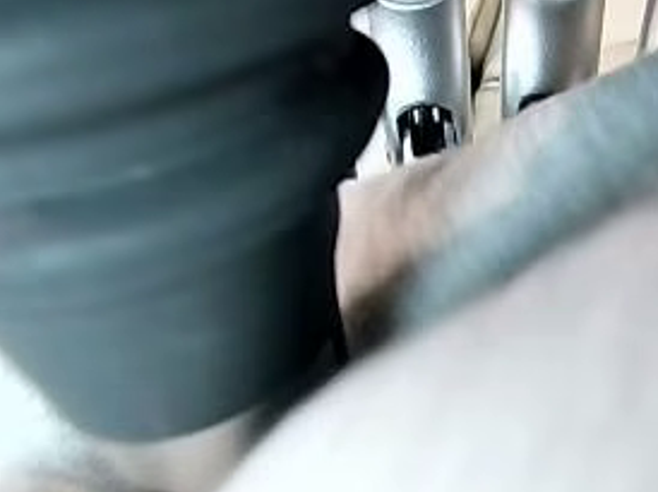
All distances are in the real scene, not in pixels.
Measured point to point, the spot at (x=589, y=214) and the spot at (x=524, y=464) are 0.028 m apart.
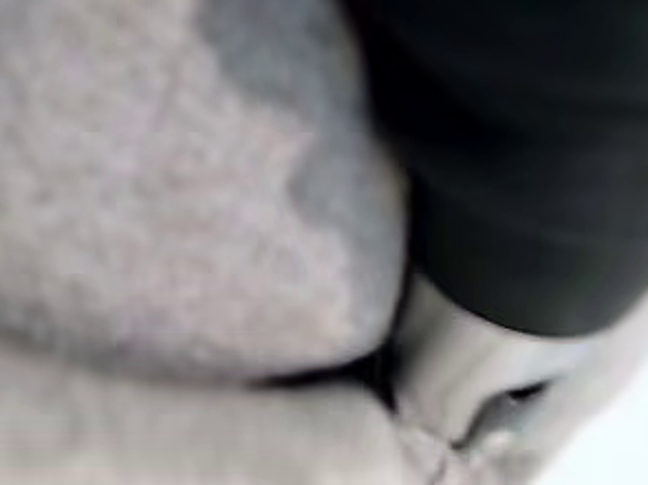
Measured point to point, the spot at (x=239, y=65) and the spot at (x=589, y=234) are 0.040 m apart.
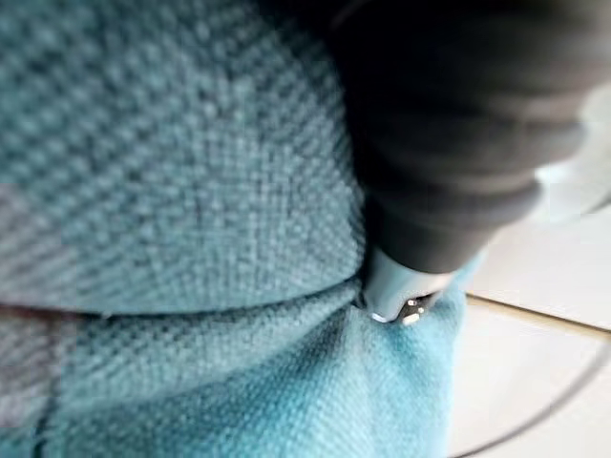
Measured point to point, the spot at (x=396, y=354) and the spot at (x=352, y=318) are 0.027 m apart.
